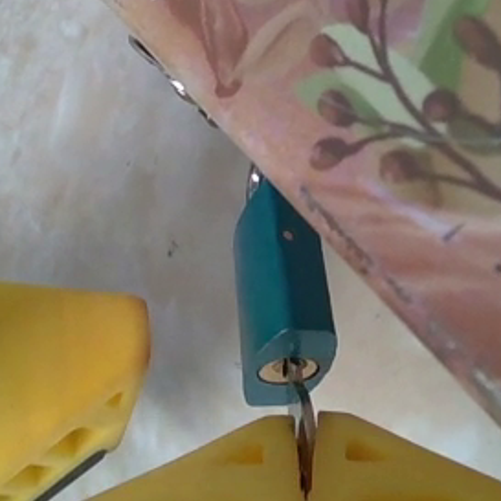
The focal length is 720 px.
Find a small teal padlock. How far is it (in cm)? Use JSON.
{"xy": [283, 292], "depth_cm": 9.5}
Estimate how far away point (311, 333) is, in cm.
9.4
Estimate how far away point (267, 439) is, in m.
0.083
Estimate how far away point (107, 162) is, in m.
0.290
